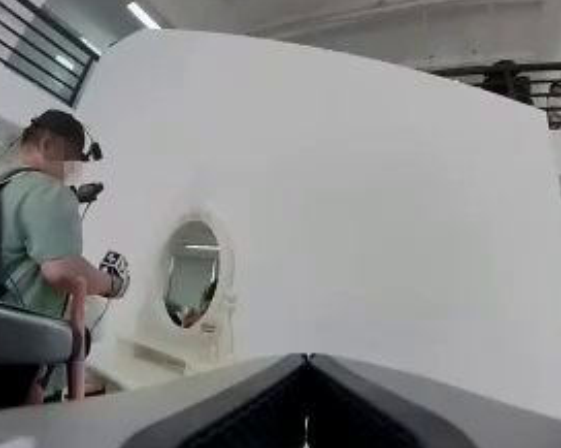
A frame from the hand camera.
(1) Check which of the spot at (539,188) and the spot at (133,339) is farther from the camera.
Solution: spot at (133,339)
(2) Is the spot at (359,52) less than 8 m away from where the picture was taken?
Solution: yes
(3) Depth order question: does the spot at (273,290) come after the spot at (100,221) going away from the camera?
Solution: no
